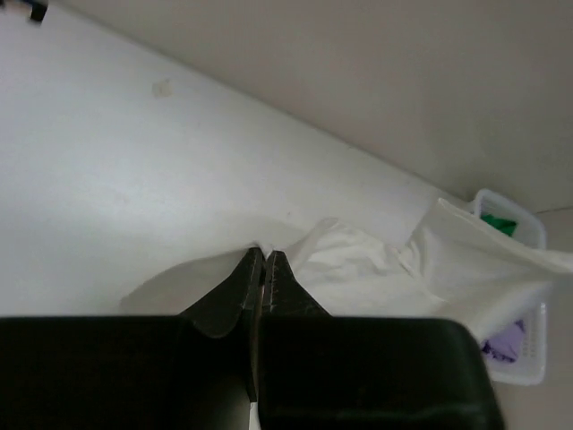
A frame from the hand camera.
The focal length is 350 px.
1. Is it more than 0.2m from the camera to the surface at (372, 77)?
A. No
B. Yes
B.
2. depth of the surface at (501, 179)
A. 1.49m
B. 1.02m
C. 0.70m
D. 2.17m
C.
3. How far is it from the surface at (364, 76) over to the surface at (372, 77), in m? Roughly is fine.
0.01m
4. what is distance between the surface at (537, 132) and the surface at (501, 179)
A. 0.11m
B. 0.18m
B.
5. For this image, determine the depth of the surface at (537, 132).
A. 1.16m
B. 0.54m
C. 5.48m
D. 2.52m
B.
